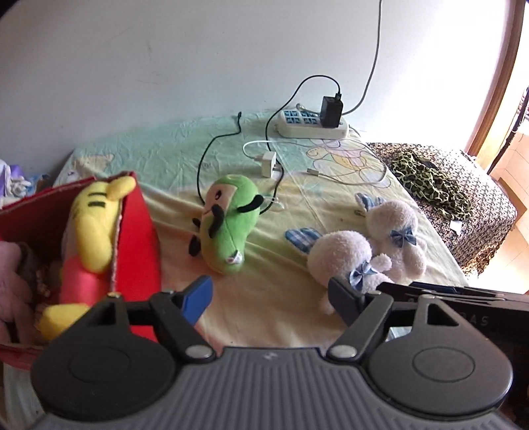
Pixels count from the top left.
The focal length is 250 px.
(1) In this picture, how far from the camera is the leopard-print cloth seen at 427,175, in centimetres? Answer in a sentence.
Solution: The leopard-print cloth seen at 427,175 sits 64 cm from the camera.
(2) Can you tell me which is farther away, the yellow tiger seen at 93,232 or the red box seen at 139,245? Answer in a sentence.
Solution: Of the yellow tiger seen at 93,232 and the red box seen at 139,245, the one farther from the camera is the red box.
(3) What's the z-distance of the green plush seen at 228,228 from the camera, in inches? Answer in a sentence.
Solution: Along the camera's viewing axis, the green plush seen at 228,228 is 11 in out.
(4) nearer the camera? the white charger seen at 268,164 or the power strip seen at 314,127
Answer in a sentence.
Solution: From the camera's viewpoint, the closer of the white charger seen at 268,164 and the power strip seen at 314,127 is the white charger.
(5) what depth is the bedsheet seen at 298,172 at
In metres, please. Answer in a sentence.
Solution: The camera sees the bedsheet seen at 298,172 at a depth of 0.46 m.
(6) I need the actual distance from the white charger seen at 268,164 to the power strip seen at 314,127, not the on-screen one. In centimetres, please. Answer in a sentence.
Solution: Measured point to point, the white charger seen at 268,164 and the power strip seen at 314,127 are 19 cm apart.
